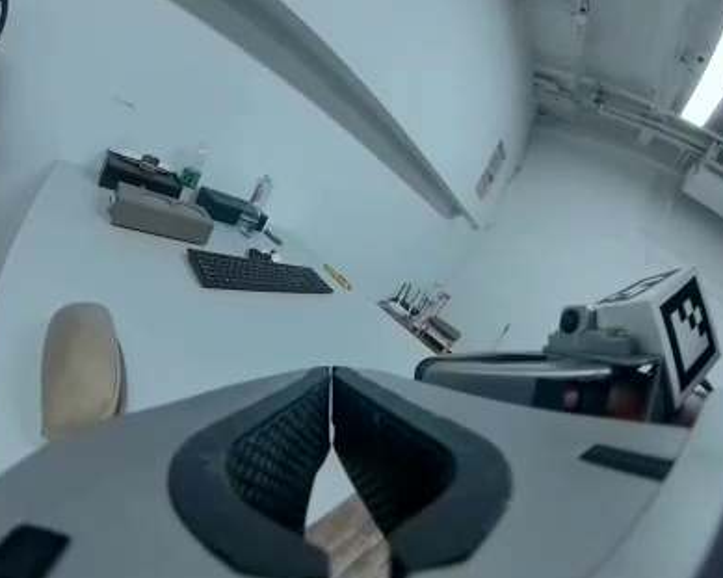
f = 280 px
Prompt: If I drew a straight line from the case at (82, 363) to the surface at (430, 73), how long would it be (meters)?
Response: About 1.556 metres.

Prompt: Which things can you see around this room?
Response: I can see a keyboard, some boxes or cases, clear bottles, a beige rounded object, a white desk, a second device with a black-and-white marker, and a ceiling light.

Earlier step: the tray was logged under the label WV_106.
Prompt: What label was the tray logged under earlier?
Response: WV_106

Prompt: the surface at (205, 43) or the case at (82, 363) nearer to camera
Response: The case at (82, 363).

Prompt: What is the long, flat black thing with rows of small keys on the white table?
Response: A computer keyboard

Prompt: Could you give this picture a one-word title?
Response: Workspace

